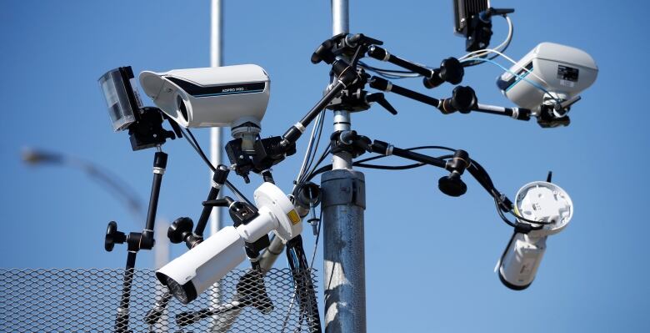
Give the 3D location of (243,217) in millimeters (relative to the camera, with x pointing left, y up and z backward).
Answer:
(427, -267, -5508)

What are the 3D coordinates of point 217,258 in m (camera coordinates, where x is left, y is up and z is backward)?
(0.54, -0.46, -5.29)

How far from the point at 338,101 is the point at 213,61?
3.73 metres

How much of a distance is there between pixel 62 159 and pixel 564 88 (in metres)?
5.38

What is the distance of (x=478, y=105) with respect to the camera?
631 cm

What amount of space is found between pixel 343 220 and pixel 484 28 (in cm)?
167

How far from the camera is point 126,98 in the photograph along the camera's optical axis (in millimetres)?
6035

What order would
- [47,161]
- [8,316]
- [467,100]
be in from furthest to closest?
[47,161] > [467,100] > [8,316]

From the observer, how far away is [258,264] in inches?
228

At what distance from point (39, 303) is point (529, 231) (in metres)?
2.79

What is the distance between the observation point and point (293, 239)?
5.86 meters

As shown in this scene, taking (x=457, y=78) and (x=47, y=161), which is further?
(x=47, y=161)

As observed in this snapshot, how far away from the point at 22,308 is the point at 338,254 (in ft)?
5.53

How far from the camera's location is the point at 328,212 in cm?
584

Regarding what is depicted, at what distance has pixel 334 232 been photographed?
5793mm

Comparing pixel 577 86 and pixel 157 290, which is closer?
pixel 157 290

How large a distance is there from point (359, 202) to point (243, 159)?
27.3 inches

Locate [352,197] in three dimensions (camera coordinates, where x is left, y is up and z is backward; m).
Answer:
(-0.15, -0.17, -5.81)

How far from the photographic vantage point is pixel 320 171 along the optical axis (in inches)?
245

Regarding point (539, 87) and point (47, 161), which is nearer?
point (539, 87)

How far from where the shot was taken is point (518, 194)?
625 centimetres

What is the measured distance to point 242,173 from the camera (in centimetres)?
593

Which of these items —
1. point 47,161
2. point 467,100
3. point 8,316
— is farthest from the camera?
point 47,161
